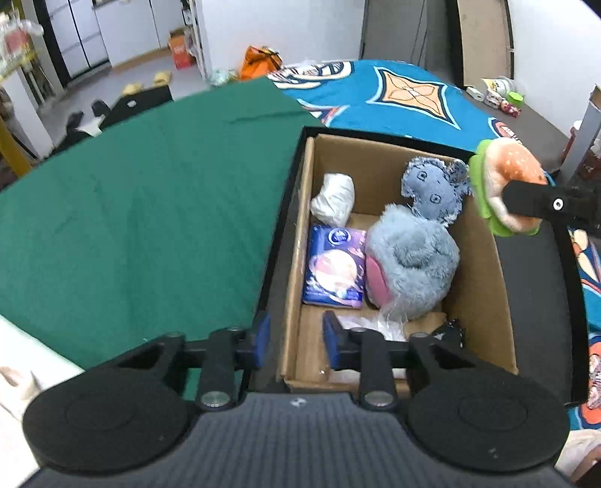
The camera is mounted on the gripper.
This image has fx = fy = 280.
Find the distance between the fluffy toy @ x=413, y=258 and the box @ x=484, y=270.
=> 63 millimetres
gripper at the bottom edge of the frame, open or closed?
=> It's open, with its fingers spread apart.
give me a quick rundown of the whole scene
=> An open cardboard box sits on a table partly covered by a green cloth and a blue patterned cloth, with fluffy toys, a purple package and a white crumpled item inside. A black gripper with blue tips is at the bottom of the view, and another black arm on the right is by a burger-like plush. The room behind has a few items on the floor and white cabinets.
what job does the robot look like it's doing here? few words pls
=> Moving soft toys into or out of a box
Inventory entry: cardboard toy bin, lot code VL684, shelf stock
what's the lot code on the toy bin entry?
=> The lot code is VL684.
